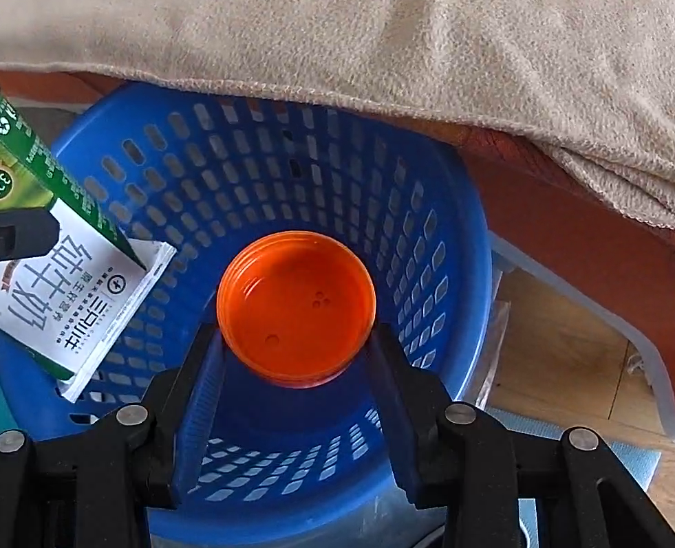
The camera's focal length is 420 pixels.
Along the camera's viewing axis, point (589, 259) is 219 millimeters out.
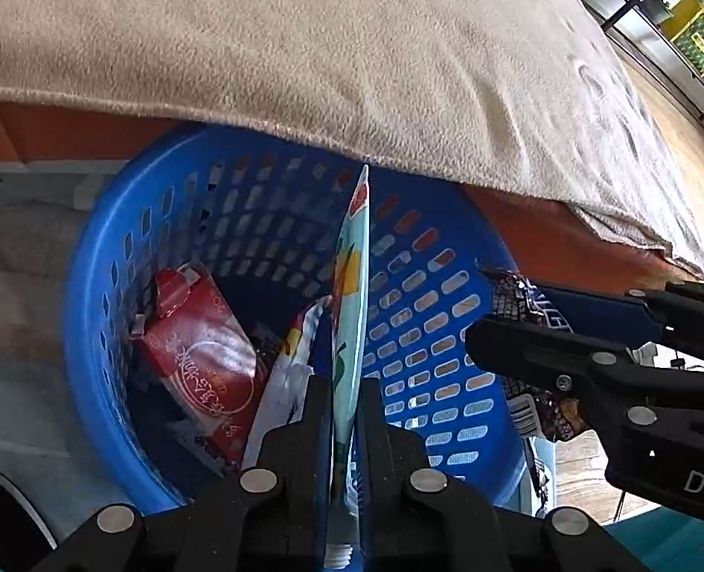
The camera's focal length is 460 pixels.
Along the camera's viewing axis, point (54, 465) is 314 millimeters out.
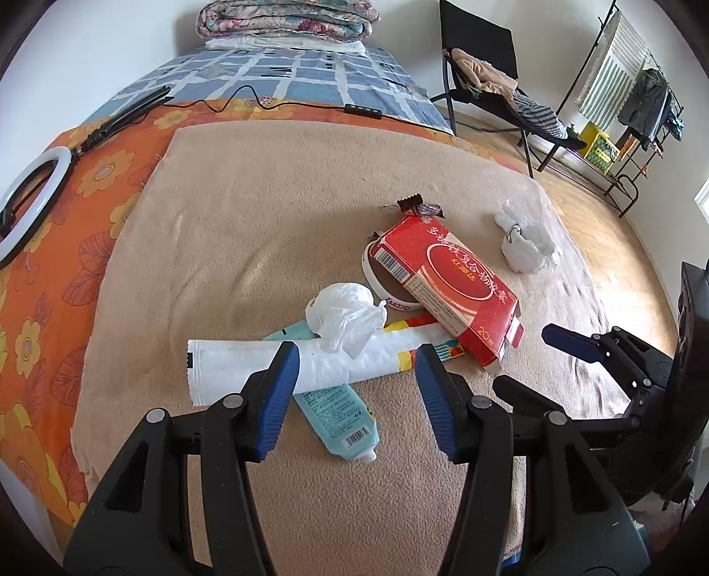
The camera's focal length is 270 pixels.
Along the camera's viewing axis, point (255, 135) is 301 millimeters out.
